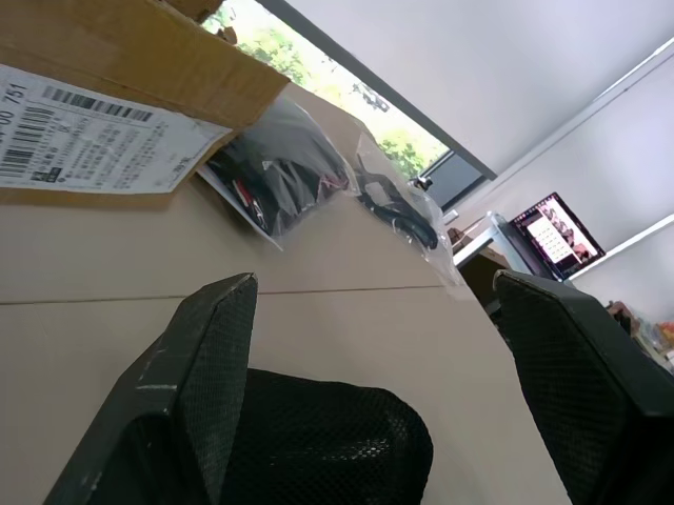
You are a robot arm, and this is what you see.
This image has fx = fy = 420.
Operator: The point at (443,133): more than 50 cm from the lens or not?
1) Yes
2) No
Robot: 1)
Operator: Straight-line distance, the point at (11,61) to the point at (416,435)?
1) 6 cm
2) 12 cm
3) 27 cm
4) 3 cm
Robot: 3)
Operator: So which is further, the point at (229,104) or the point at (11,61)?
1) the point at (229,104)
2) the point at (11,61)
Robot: 1)
